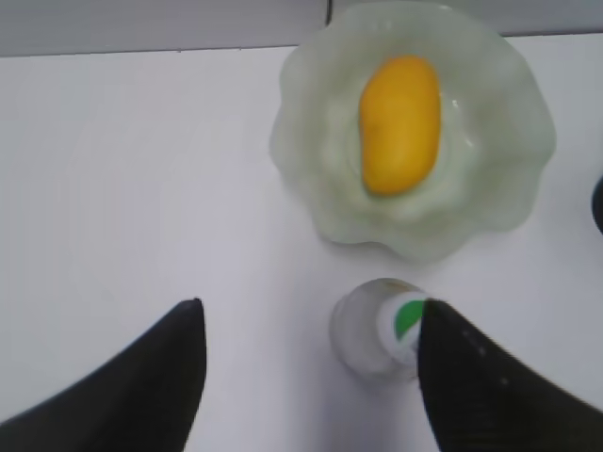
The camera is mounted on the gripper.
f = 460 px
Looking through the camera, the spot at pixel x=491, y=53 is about 36.8 cm away.
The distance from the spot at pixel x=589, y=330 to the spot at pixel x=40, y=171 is 46.0 cm.
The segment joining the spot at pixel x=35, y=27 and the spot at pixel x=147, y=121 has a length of 11.0 cm.
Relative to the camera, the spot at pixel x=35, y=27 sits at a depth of 37.5 cm.
